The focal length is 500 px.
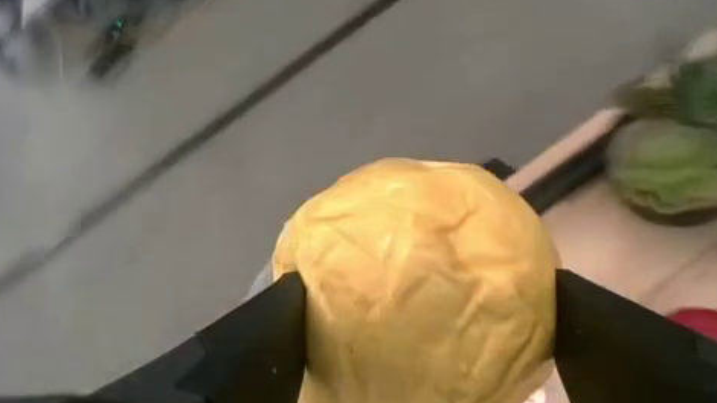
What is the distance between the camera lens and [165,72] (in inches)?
93.08

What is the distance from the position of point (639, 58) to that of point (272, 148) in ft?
4.139

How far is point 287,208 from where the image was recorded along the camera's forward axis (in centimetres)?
169.7

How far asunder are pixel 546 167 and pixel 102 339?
1.766 m

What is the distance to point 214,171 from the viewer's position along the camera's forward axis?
6.310 ft

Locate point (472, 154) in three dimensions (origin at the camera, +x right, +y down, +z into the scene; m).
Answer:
(0.351, -0.143, 1.502)

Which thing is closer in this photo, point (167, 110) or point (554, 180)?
point (554, 180)

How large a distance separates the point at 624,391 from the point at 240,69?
7.321ft

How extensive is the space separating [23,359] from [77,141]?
100.8cm

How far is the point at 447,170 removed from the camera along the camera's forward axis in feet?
0.349

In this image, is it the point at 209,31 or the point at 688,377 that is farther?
the point at 209,31

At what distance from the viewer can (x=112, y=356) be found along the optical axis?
170.5 cm

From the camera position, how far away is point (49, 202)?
2.245m

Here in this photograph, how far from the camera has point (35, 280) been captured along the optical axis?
204.3 cm

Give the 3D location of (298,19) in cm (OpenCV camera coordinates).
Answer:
(-25.9, -79.2, 216.0)

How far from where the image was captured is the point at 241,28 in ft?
7.521

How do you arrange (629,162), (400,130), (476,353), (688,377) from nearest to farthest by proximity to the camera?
(688,377)
(476,353)
(629,162)
(400,130)

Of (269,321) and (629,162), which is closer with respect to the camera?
(269,321)

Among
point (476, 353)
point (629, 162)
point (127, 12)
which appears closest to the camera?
point (476, 353)

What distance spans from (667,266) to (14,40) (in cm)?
354.2

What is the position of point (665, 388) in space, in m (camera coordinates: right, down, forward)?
(0.042, 0.026, 0.064)

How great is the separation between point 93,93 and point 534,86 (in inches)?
83.57

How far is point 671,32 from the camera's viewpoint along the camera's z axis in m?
1.417
